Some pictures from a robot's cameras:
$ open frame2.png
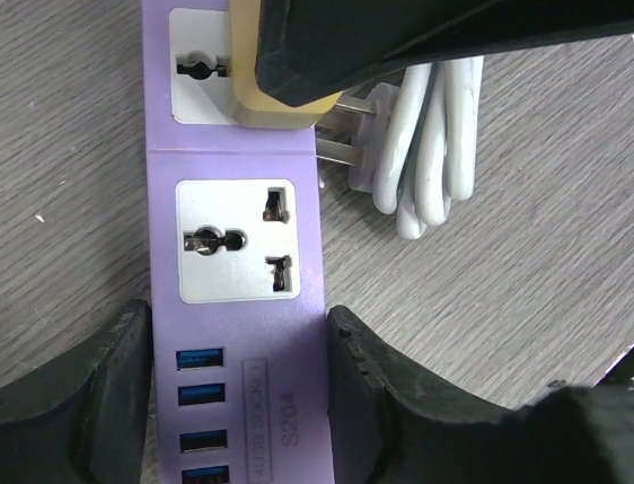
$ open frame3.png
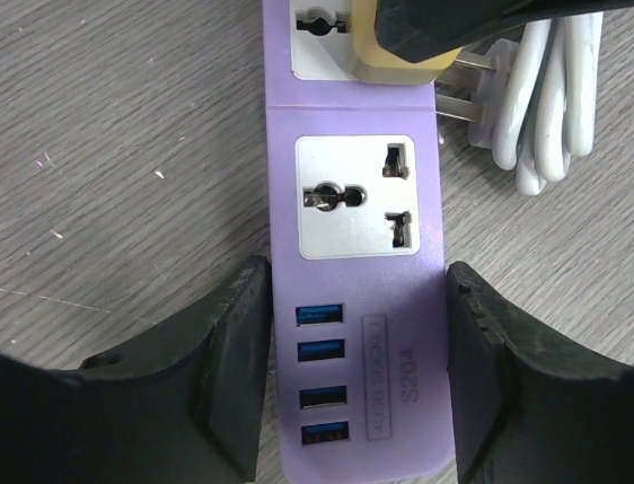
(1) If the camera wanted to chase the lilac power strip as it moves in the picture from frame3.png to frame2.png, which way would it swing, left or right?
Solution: Left.
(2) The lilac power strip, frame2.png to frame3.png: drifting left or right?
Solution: Right.
